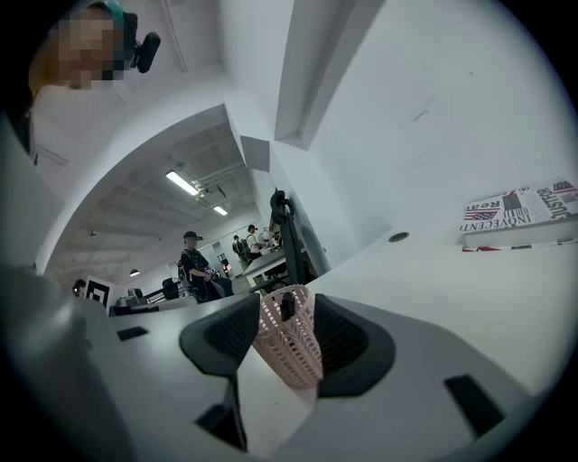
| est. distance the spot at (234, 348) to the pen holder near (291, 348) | 0.065 m |
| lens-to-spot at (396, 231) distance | 0.412 m |
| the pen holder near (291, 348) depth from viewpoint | 0.101 m |
